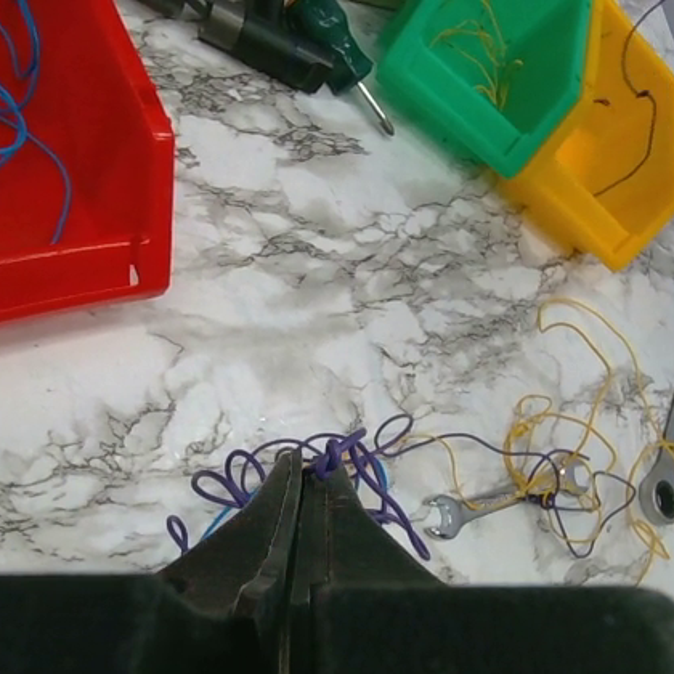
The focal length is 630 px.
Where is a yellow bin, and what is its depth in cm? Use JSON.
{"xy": [615, 201], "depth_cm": 50.7}
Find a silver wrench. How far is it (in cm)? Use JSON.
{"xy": [661, 485], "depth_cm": 47.3}
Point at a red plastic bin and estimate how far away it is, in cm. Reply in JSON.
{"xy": [95, 111], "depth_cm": 24.5}
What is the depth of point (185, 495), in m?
0.275
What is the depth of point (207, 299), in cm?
30.7
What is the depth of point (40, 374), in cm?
25.5
